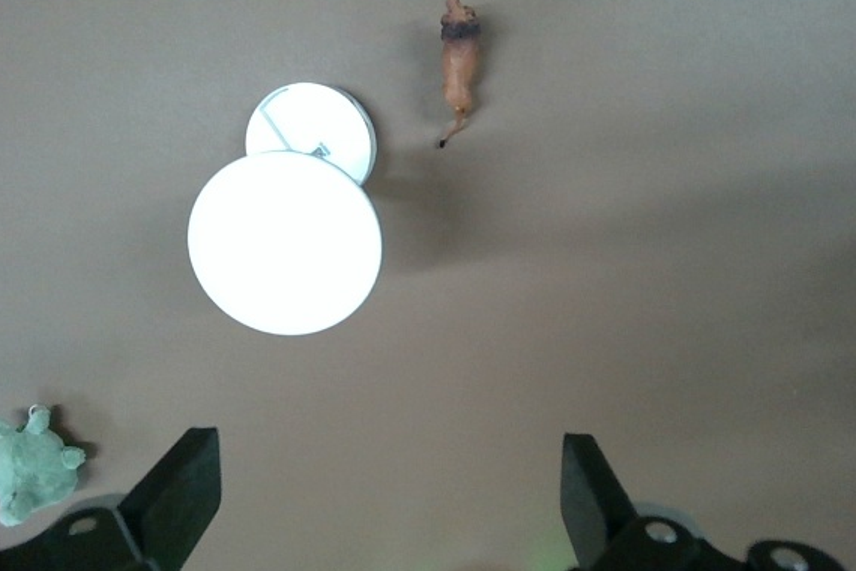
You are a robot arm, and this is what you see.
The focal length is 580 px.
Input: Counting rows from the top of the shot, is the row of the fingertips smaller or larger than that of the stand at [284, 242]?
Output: The row number is larger for the fingertips.
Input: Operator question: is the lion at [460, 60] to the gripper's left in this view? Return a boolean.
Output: false
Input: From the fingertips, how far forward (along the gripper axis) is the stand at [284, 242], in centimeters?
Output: Still 19.6 cm.
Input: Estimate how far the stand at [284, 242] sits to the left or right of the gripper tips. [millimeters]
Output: 78 mm to the left, approximately.
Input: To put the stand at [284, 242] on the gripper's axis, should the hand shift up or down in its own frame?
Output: The gripper should go up.
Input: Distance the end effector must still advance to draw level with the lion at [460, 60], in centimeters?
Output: 34.3 cm forward.
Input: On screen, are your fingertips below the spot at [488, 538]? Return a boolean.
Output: False.
